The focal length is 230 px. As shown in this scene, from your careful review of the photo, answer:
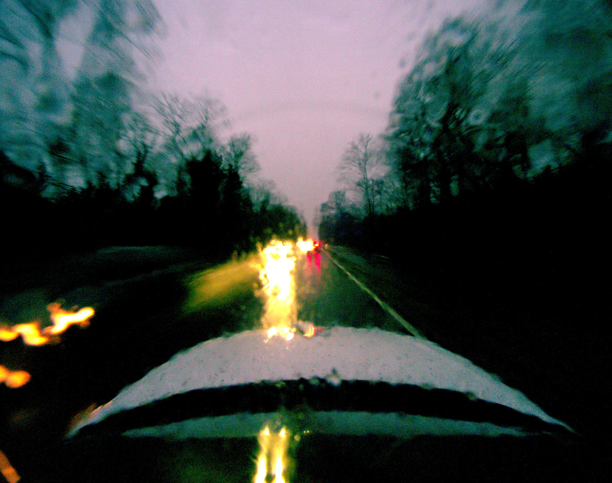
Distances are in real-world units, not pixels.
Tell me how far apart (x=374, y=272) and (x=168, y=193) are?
21972 millimetres

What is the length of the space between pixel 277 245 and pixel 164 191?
12.8m

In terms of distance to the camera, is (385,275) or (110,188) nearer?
(385,275)

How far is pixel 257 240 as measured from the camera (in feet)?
160

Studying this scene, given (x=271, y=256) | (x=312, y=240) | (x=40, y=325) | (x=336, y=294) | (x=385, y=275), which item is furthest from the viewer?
(x=312, y=240)

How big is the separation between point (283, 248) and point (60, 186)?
17.4m

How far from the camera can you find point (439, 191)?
17275 millimetres

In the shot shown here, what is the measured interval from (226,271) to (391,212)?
18.1 metres

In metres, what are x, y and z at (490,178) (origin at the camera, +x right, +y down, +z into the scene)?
(10.63, -3.59, 13.54)

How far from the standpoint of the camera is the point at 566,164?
32.8 feet

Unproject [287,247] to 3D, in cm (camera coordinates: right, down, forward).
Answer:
(-246, 84, 2506)

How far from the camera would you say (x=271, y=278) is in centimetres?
941

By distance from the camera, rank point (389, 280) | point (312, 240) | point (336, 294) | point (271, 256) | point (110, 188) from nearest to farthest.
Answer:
1. point (336, 294)
2. point (389, 280)
3. point (110, 188)
4. point (271, 256)
5. point (312, 240)

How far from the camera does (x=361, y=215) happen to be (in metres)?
40.3

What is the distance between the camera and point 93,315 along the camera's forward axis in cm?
341

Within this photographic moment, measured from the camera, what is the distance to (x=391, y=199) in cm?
2429

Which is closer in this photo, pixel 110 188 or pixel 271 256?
pixel 110 188

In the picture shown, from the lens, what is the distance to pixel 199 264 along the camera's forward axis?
19.5ft

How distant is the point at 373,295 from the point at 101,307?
5710 millimetres

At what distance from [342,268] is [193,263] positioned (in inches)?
346

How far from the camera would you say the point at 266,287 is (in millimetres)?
7933

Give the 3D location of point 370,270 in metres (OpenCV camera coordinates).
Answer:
(3.15, 1.55, 11.96)

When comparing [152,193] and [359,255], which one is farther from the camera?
[152,193]
